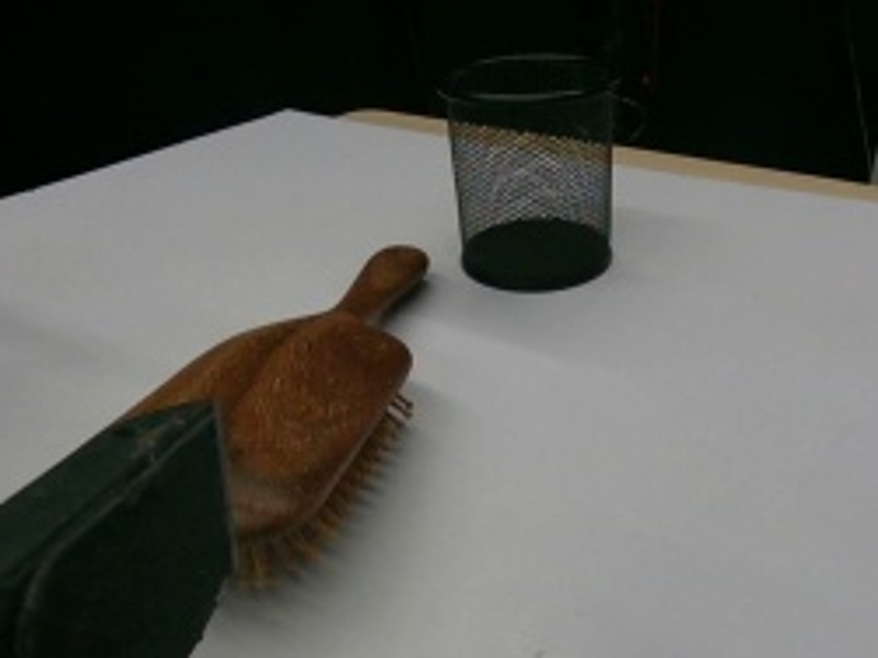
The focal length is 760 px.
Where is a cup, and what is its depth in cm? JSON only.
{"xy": [533, 169], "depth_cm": 35.4}
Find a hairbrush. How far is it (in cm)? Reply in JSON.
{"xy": [299, 407], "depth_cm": 23.1}
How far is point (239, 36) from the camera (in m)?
1.511
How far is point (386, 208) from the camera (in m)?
0.494
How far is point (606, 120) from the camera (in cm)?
35.8
